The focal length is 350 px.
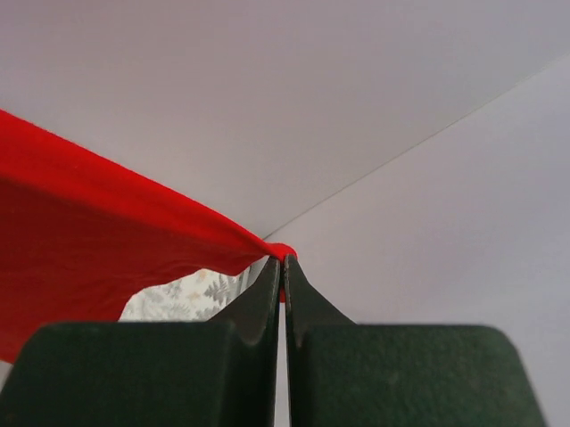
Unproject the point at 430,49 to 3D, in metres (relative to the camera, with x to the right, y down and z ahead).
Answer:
(0.164, -0.185, 0.393)

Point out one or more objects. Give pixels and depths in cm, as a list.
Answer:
- cloth (107, 231): 17.4 cm

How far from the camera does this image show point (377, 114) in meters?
0.47

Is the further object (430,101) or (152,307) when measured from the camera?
(152,307)

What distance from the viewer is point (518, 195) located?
13.93 inches

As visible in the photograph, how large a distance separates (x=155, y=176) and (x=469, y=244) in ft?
1.66

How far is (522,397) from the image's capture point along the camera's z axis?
29mm

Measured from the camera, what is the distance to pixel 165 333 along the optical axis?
0.03 meters

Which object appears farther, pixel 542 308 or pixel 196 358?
pixel 542 308

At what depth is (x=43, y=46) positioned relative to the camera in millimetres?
443

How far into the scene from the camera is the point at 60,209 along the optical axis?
0.17 metres

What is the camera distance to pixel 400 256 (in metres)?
0.44

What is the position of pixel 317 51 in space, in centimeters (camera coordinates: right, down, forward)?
(3.8, -19.0, 41.0)

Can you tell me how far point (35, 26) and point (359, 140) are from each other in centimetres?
43.7

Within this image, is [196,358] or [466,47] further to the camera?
[466,47]

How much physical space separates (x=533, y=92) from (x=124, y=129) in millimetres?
549

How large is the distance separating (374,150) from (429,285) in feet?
0.72

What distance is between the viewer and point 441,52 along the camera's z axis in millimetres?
394
